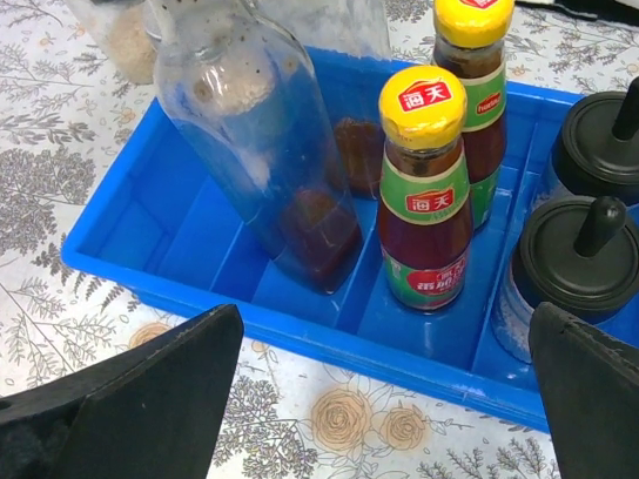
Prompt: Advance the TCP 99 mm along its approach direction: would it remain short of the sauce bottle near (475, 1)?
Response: yes

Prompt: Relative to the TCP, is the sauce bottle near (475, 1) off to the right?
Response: yes

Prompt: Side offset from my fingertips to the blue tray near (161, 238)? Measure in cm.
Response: left by 16.6 cm

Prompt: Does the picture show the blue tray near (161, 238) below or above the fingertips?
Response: above

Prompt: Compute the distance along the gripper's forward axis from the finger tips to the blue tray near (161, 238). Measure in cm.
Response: around 16.8 cm

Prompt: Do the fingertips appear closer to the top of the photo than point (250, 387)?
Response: yes

